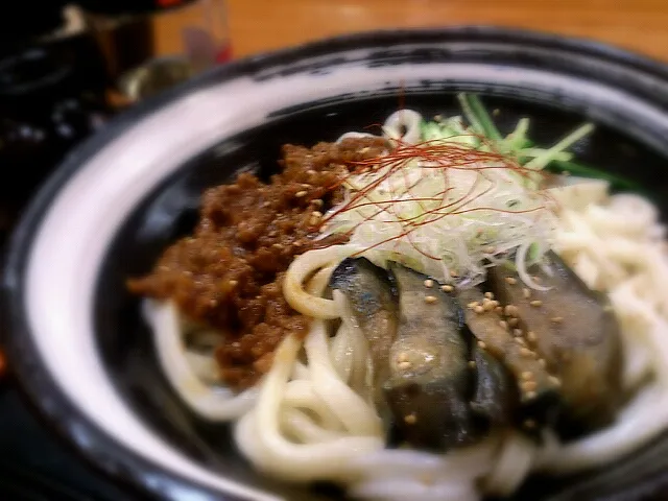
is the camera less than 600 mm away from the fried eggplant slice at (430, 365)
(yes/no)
Yes.
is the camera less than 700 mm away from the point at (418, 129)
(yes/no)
Yes.
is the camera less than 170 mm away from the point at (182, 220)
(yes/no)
No.
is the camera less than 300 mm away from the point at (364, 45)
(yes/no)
No.
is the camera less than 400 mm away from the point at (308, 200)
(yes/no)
Yes.
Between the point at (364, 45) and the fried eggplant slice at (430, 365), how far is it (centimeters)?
14.9 cm.
